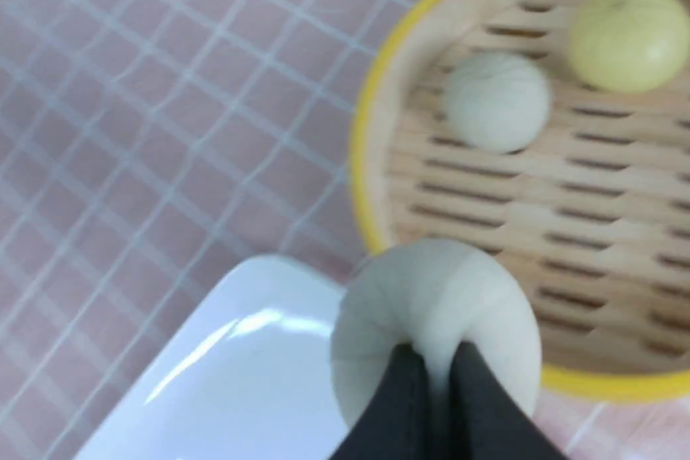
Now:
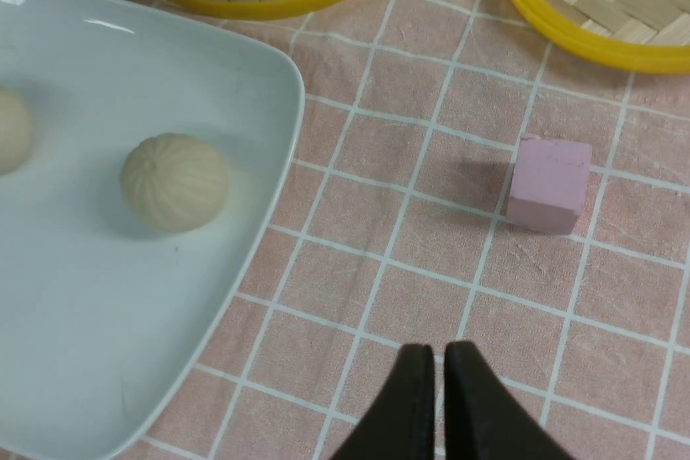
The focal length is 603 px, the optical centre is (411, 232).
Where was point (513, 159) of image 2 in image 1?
out of view
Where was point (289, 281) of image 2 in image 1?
out of view
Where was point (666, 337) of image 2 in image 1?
out of view
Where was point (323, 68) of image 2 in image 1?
out of view
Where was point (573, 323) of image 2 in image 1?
out of view
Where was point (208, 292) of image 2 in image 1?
out of view
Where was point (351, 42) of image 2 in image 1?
out of view
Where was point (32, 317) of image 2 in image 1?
out of view
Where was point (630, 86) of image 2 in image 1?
out of view
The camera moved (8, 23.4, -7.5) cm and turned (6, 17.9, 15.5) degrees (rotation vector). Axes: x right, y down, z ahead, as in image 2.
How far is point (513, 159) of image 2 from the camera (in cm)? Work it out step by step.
In image 1: out of view, so can't triangulate
Estimated depth ≈ 32.4 cm
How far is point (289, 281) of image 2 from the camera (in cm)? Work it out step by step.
In image 1: out of view, so can't triangulate
Estimated depth ≈ 31.5 cm
